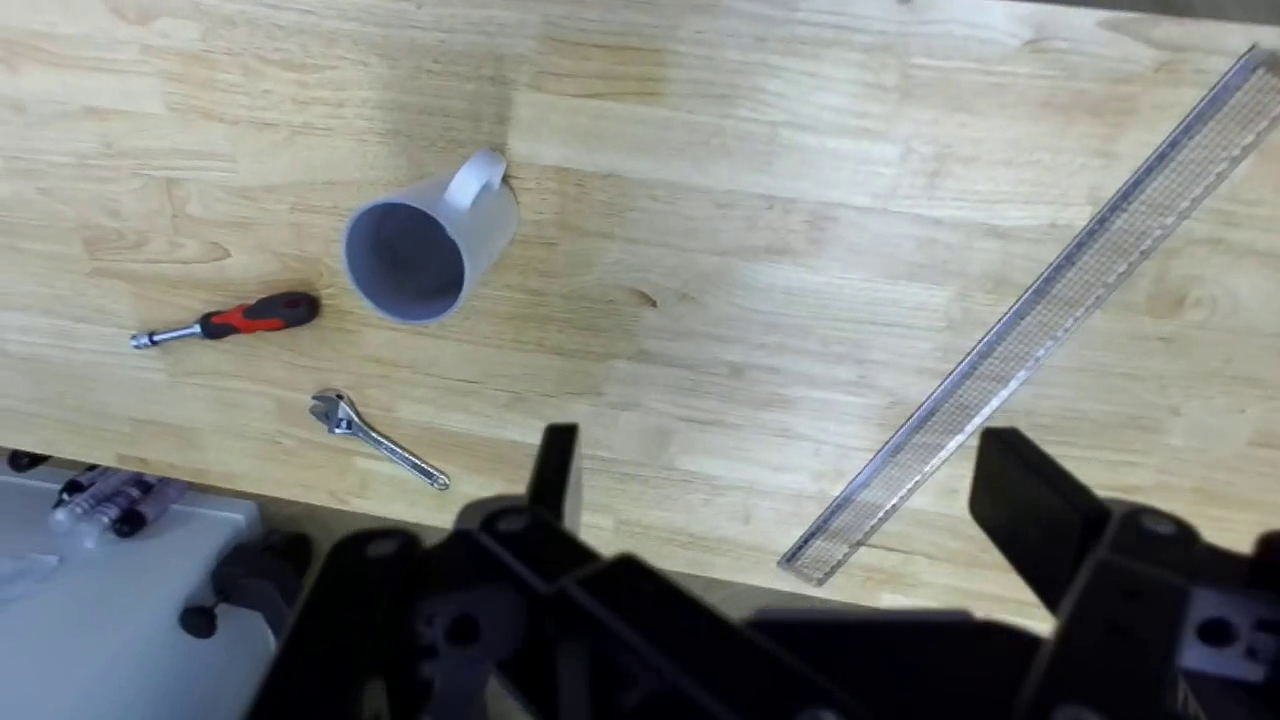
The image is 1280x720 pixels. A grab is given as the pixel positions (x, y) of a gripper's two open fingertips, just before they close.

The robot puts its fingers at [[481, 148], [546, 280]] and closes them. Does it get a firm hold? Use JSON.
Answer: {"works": false, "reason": "misses"}

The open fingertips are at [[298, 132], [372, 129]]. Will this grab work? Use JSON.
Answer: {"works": false, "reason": "misses"}

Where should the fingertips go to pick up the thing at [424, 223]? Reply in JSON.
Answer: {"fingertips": [[402, 177], [471, 303]]}

